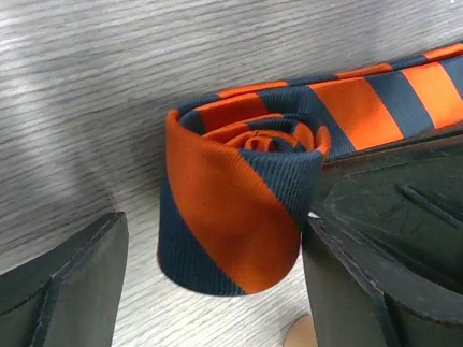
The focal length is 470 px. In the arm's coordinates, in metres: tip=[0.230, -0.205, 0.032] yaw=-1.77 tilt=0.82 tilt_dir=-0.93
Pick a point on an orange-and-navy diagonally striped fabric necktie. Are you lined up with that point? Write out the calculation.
Orange-and-navy diagonally striped fabric necktie: at (252, 135)
Where the gripper would land if lowered vertically: (210, 223)
Gap right in the image ~ 0.009 m
Gap up in the image ~ 0.029 m
Image right, in the arm's axes = (cos(yaw), sin(yaw)) = (cos(-1.77), sin(-1.77)) = (-0.198, -0.980)
Image up, in the arm's axes = (-sin(yaw), cos(yaw)) = (0.980, -0.198)
Move = gap right * image right + gap up * image up = 0.009 * (-0.198, -0.980) + 0.029 * (0.980, -0.198) = (0.027, -0.015) m
New position = tip + move = (0.230, -0.205) + (0.027, -0.015) = (0.257, -0.220) m
Length of the move = sqrt(0.027**2 + (-0.015)**2) = 0.031 m
Lined up (within 0.02 m)? 0.031 >= 0.02, so no
